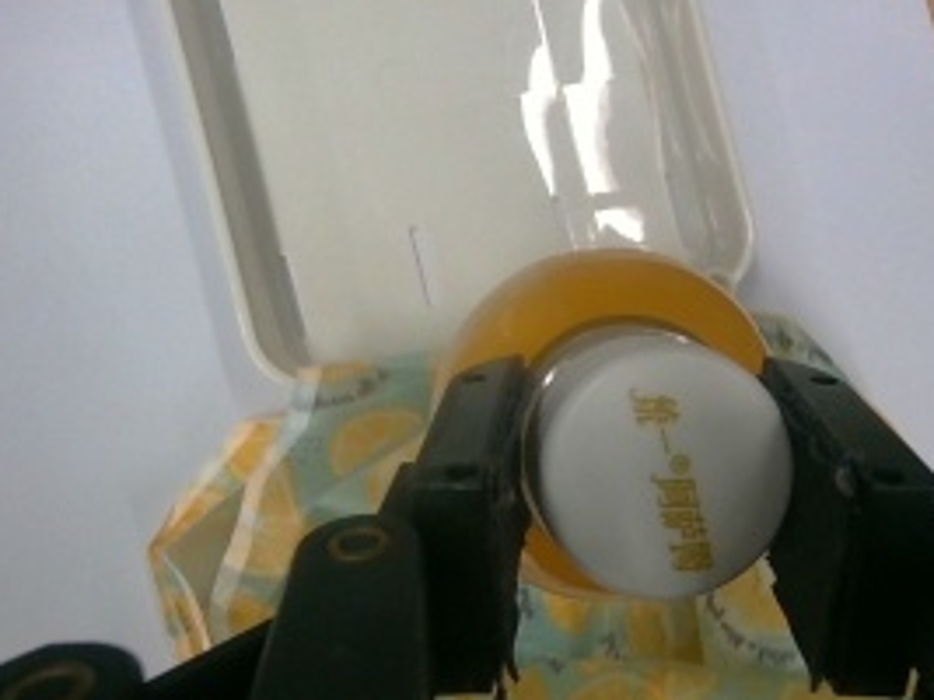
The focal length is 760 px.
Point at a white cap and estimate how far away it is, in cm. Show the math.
Pixel: (662, 463)
Edges: (659, 334), (659, 596)
Apparent size = 596 - 334 = 262 px
Physical size ≈ 3.1 cm
Distance = focal length × physical size / apparent size = 760 × 3.1 / 262 = 9.0 cm
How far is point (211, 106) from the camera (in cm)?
30.4
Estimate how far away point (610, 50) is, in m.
0.340
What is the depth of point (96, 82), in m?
0.300
